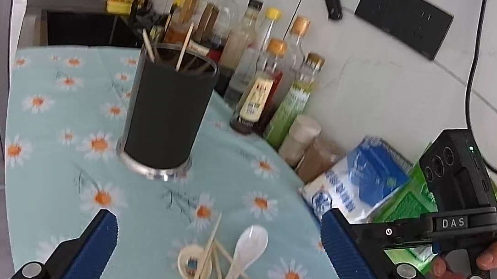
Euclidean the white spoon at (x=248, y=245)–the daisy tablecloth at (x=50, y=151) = 11.9 in
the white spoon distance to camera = 13.1 in
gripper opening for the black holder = 4.0 in
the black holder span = 7.6 in
